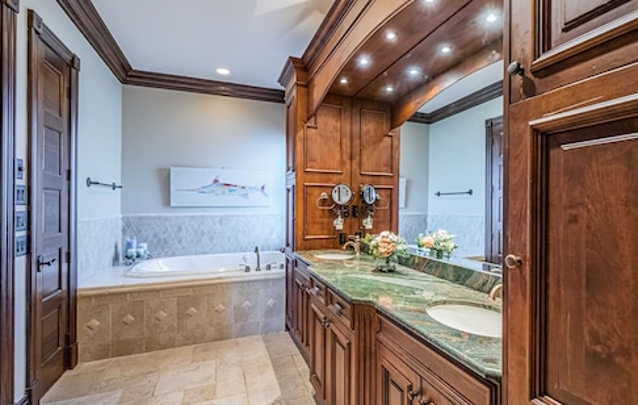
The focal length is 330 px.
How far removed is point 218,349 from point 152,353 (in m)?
0.55

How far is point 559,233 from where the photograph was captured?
66cm

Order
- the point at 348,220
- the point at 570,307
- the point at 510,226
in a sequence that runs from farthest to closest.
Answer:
the point at 348,220 > the point at 510,226 > the point at 570,307

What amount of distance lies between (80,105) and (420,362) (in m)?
3.31

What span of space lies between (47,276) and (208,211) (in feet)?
6.32

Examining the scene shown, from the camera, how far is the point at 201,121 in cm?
423

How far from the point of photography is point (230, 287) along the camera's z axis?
129 inches

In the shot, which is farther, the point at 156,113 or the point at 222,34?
the point at 156,113

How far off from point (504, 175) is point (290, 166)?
2627 mm

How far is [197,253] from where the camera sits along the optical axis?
13.7 feet

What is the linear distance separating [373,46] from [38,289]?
8.41ft

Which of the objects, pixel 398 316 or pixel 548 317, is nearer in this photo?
pixel 548 317

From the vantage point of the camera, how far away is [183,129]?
4.18 meters

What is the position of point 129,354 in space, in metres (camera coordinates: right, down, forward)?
(-1.61, 1.31, 3.00)

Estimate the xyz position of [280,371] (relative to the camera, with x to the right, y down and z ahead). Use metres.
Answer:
(-0.29, 1.33, 2.62)

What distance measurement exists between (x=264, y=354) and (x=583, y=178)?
287cm

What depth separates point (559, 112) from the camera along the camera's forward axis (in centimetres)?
65

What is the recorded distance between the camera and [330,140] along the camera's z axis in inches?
123

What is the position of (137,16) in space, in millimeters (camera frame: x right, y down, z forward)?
(-1420, -1466, 2855)

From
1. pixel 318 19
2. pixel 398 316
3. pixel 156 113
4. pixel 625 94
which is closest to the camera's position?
pixel 625 94

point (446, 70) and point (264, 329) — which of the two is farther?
point (264, 329)

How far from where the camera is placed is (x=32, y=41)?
220 cm

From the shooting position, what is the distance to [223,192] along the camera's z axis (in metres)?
4.28
